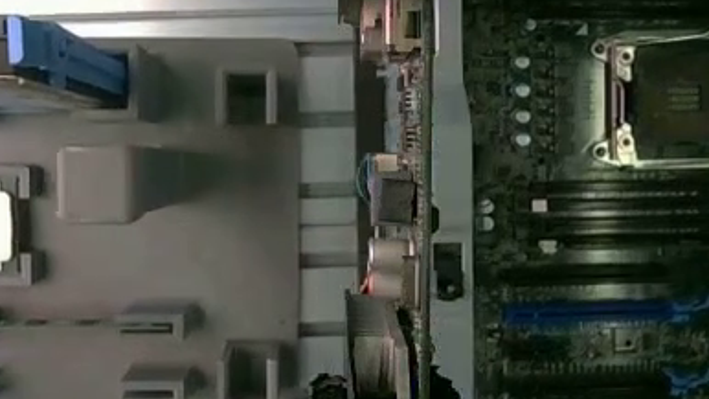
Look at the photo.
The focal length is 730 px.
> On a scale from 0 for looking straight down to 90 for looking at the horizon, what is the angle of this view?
Roughly 3 deg.
